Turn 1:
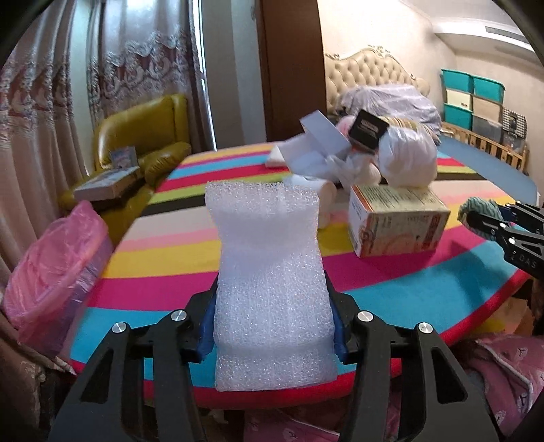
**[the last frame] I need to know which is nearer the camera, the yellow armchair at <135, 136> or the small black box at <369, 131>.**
small black box

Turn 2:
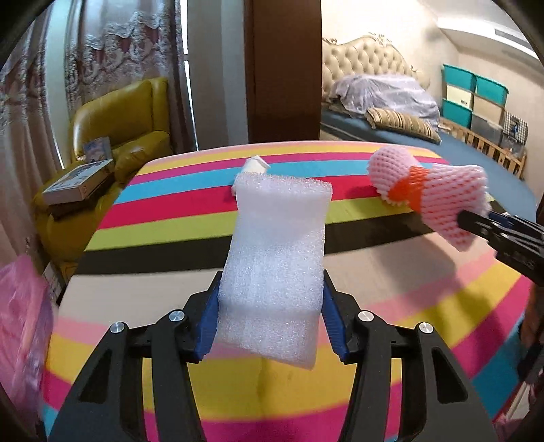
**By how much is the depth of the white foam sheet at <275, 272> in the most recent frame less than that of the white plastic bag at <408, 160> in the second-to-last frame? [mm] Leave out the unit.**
61

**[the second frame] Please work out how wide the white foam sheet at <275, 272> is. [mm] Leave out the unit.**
49

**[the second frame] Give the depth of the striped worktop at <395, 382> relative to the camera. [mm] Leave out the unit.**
94

